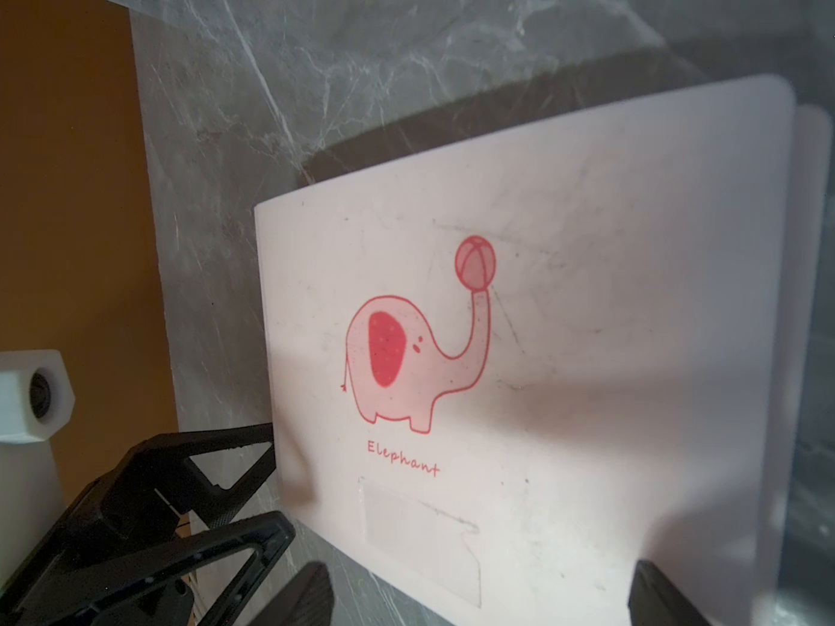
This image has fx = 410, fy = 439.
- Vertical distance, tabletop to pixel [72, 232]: 0.071 metres
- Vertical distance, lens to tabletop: 0.109 metres
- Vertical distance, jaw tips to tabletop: 0.046 metres
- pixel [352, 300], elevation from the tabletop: 0.026 metres
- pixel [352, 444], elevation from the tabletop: 0.026 metres
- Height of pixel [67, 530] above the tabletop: 0.112 metres
